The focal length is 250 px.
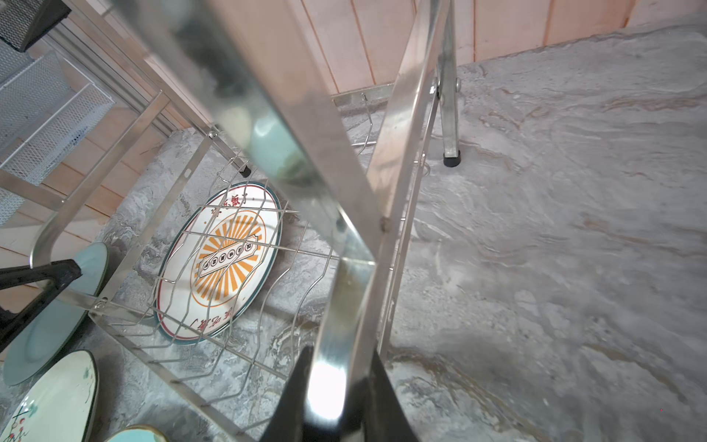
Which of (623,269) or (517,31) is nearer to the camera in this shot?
(623,269)

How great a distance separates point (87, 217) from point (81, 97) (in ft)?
0.85

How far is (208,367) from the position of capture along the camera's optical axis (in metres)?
0.26

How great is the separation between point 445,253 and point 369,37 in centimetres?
30.4

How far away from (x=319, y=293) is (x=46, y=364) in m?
0.48

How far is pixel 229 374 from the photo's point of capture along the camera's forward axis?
0.24 m

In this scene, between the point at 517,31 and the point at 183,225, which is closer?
the point at 517,31

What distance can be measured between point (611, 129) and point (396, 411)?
28.5 cm

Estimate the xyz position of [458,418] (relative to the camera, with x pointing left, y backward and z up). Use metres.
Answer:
(-0.078, -0.160, -0.121)

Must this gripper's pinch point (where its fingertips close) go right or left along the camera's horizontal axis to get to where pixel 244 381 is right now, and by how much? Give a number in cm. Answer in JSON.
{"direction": "left", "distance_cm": 9.0}

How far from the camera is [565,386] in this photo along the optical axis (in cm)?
14.7

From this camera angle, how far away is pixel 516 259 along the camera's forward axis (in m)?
0.19

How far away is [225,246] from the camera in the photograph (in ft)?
1.10

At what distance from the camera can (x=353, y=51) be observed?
374 mm

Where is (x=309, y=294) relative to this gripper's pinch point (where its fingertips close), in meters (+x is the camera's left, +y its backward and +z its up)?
(0.031, -0.156, -0.022)

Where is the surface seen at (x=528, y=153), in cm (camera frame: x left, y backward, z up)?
(-17.6, -22.9, 5.6)

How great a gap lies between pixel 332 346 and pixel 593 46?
15.33 inches

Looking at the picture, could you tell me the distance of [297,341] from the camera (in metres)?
0.23

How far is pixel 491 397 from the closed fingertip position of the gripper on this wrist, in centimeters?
12.9

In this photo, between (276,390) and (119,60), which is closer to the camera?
(276,390)

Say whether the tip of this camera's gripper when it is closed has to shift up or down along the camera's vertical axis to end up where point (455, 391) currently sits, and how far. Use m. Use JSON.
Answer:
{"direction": "down", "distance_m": 0.059}

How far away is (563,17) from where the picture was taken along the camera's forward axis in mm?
263

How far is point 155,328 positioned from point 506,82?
1.682 ft

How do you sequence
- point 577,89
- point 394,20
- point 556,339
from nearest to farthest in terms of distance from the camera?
point 556,339
point 577,89
point 394,20

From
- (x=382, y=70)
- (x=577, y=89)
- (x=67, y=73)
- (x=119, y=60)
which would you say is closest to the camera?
(x=577, y=89)

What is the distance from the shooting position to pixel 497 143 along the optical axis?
9.75 inches

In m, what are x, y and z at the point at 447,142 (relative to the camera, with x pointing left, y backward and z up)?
(-0.104, -0.236, 0.068)
